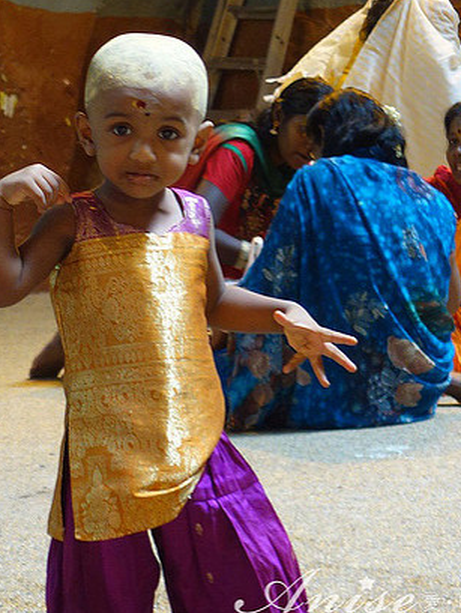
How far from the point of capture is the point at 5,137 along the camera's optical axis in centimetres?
795

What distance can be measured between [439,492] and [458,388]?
1.27 metres

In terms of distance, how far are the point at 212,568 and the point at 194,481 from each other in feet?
0.41

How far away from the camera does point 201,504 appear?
1629 millimetres

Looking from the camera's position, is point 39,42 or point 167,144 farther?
point 39,42

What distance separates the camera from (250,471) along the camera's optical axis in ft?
5.60

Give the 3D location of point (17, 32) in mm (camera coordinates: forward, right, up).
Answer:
(7837, -1349, 1734)

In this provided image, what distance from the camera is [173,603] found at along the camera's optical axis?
1677mm

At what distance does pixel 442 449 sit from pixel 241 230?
4.51ft

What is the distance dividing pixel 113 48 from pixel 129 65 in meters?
0.05

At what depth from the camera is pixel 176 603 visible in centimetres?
167

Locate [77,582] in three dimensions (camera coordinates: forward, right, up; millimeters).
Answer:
(1623, -202, -363)

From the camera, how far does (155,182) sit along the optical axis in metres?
1.62

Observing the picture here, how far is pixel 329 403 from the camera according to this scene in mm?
3956

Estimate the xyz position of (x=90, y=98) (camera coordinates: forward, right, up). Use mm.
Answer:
(1632, -184, 275)

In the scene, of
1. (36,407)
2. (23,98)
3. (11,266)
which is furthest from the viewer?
(23,98)

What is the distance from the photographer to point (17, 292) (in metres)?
1.60

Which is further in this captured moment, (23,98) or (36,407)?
(23,98)

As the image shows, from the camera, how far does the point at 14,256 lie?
1.60 m

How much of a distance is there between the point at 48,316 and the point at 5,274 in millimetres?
5583

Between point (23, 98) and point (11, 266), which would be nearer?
point (11, 266)

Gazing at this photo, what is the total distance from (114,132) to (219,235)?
2.65m

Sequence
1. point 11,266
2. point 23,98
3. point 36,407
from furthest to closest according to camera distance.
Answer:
1. point 23,98
2. point 36,407
3. point 11,266
